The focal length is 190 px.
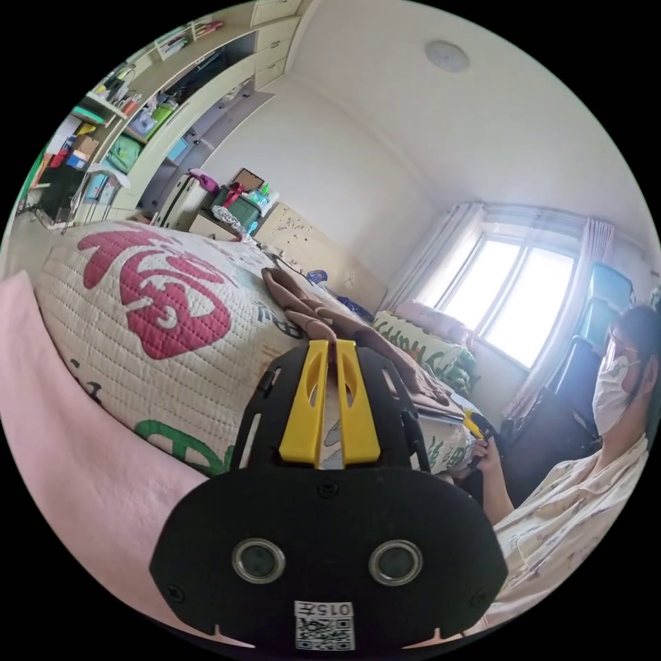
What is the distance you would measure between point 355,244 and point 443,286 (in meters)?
2.094

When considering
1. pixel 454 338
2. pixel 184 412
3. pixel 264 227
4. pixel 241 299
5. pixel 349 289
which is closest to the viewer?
pixel 184 412

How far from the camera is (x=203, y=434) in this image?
21.4 centimetres

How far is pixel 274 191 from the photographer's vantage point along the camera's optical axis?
2.854 meters

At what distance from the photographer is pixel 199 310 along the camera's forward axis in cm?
24.5

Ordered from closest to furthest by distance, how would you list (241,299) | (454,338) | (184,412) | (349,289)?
(184,412) → (241,299) → (454,338) → (349,289)

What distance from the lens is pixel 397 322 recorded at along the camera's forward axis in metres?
2.732

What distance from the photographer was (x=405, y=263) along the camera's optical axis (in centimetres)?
440.4

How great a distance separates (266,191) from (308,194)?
839 mm

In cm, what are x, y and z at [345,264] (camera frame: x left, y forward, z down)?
(-24.4, 399.6, -158.8)

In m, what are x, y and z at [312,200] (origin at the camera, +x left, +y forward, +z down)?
(0.429, 3.266, -2.710)

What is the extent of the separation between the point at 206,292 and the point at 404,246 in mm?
4977

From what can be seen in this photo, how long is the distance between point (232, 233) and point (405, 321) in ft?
9.241

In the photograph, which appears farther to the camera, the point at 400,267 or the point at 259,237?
the point at 400,267

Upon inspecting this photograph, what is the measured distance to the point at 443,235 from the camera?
3.595m

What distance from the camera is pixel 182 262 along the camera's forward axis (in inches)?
10.08

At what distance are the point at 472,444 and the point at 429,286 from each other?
334.2 cm

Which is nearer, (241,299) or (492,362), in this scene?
(241,299)

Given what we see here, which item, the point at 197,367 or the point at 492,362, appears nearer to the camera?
the point at 197,367

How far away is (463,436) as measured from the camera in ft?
2.411

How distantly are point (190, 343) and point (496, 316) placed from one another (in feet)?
13.192

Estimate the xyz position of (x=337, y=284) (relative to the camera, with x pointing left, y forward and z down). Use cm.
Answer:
(-6.6, 406.8, -114.1)

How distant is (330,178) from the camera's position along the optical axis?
3147 millimetres
